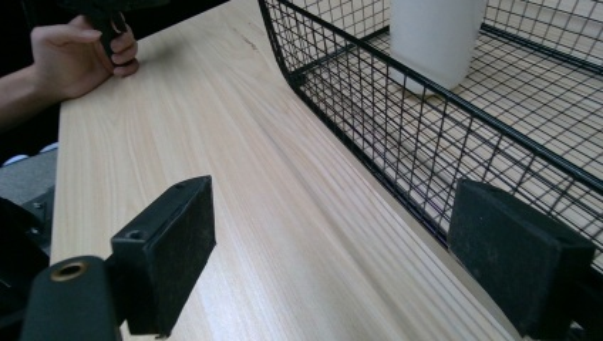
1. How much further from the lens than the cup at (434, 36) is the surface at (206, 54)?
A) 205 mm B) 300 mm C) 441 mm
A)
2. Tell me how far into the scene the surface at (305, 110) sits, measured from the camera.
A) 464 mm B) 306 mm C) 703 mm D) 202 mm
B)
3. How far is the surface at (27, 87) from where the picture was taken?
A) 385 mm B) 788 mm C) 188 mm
A)
